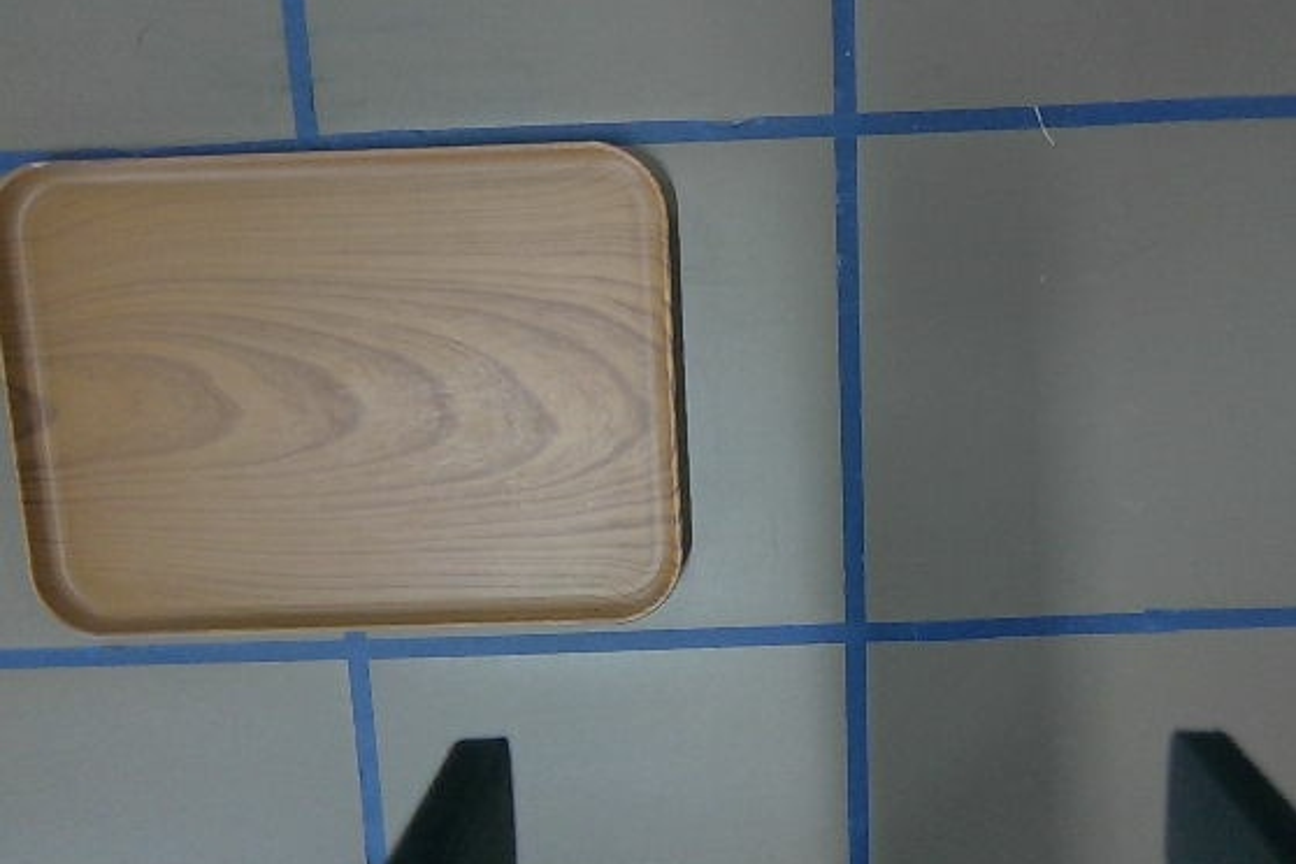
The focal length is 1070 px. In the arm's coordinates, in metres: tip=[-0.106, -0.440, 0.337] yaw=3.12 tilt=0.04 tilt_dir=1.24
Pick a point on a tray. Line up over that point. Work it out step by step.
Tray: at (349, 384)
Spot straight below the gripper: (786, 389)
Error right in the image ~ -0.203 m
Error up in the image ~ 0.005 m
Image right, in the arm's axes = (cos(yaw), sin(yaw)) = (cos(3.12), sin(3.12)) = (-1.000, 0.022)
Image up, in the arm's axes = (-sin(yaw), cos(yaw)) = (-0.022, -1.000)
Move = error right * image right + error up * image up = -0.203 * (-1.000, 0.022) + 0.005 * (-0.022, -1.000) = (0.203, -0.009) m
Goal = tip + move = (-0.106, -0.440) + (0.203, -0.009) = (0.097, -0.449) m
Distance to move = sqrt(0.203**2 + (-0.009)**2) = 0.203 m
Lined up to begin with (within 0.02 m)? 0.203 >= 0.02, so no
